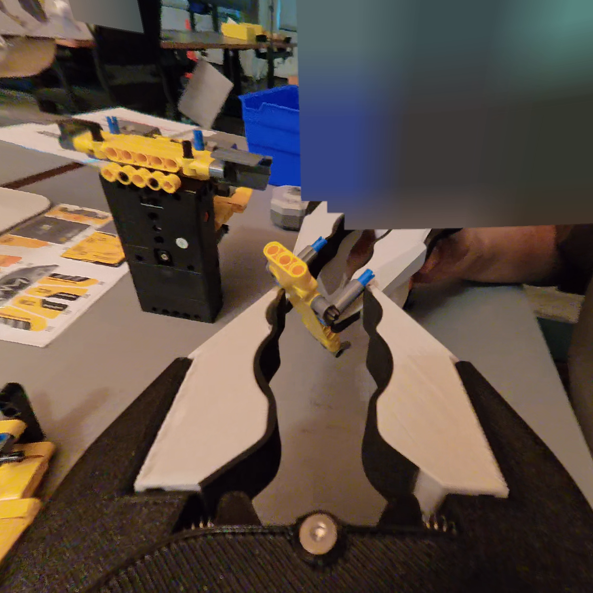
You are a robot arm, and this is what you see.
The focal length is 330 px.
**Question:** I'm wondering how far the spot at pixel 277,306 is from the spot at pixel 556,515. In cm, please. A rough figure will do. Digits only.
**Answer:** 10

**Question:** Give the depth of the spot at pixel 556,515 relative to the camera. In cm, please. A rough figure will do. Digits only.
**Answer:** 5

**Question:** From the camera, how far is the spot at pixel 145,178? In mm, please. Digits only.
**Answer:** 188

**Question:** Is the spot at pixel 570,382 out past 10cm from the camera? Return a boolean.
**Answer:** True

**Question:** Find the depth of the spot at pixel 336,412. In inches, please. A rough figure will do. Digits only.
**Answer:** 8

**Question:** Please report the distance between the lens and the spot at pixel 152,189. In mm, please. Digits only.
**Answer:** 201

